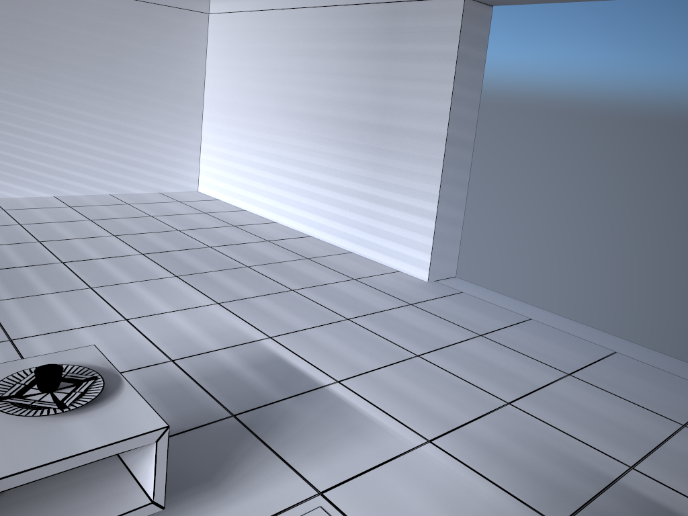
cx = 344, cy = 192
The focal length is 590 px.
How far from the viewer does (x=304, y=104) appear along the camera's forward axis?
5907mm

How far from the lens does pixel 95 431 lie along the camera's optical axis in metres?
1.72

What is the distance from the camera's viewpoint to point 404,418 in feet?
8.86

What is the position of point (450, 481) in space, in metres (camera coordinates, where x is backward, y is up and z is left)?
(-2.28, -1.11, -0.41)

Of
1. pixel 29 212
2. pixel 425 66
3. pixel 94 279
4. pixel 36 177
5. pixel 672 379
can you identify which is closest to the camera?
pixel 672 379

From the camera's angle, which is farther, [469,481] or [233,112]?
[233,112]

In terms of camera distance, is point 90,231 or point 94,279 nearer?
point 94,279

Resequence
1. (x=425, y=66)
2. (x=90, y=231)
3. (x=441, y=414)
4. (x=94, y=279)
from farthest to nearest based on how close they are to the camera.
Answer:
(x=90, y=231), (x=425, y=66), (x=94, y=279), (x=441, y=414)

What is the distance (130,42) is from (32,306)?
402 cm

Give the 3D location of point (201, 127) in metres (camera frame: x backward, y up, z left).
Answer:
(-7.49, 0.82, 1.81)

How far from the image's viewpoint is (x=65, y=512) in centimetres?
172

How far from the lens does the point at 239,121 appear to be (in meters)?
6.83

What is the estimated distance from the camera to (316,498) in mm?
2107

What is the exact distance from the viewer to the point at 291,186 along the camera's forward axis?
6120 mm

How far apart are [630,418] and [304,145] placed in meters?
3.86

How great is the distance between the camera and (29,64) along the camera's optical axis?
240 inches

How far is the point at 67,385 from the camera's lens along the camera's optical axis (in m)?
1.92

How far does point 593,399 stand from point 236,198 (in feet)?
15.5

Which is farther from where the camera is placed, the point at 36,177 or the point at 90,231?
the point at 36,177

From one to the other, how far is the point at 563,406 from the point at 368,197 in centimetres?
267

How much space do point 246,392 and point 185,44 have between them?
5.34m

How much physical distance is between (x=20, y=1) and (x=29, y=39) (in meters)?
0.38

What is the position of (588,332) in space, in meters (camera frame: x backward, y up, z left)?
(-4.03, -0.96, -1.66)
